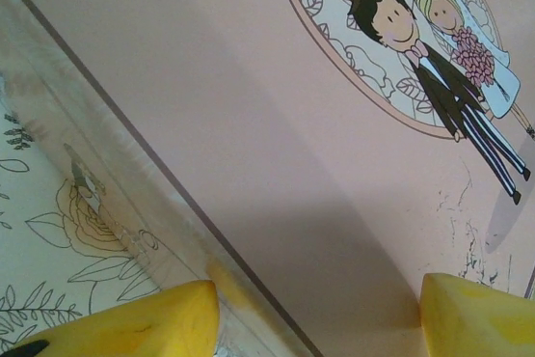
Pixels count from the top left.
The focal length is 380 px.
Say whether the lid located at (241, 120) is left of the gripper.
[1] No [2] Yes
[2] Yes
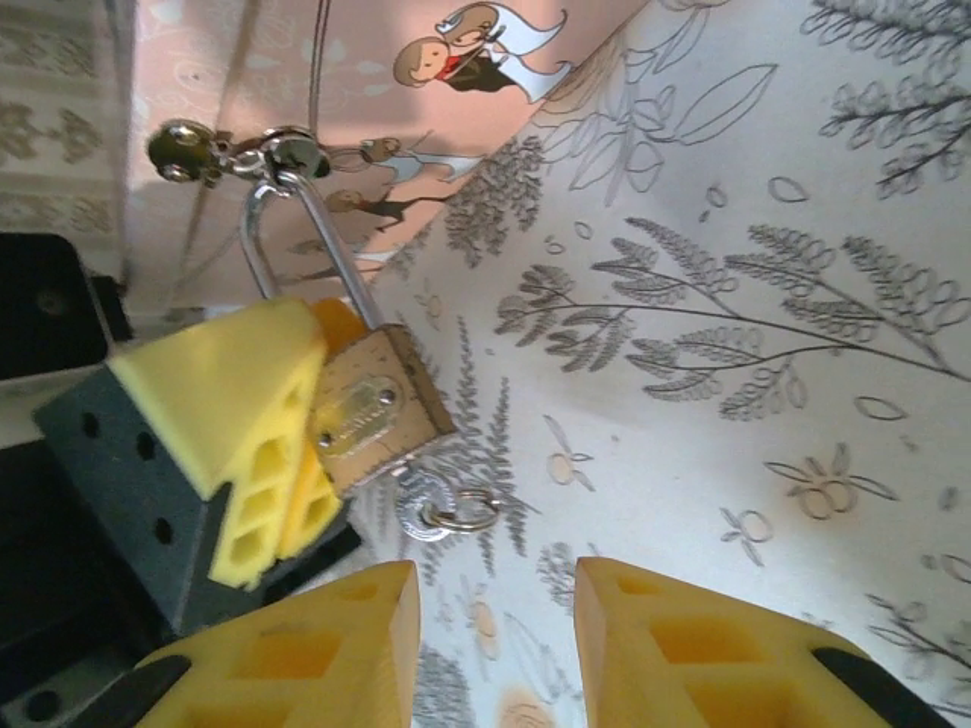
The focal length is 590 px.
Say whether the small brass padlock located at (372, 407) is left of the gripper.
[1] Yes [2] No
[1] Yes
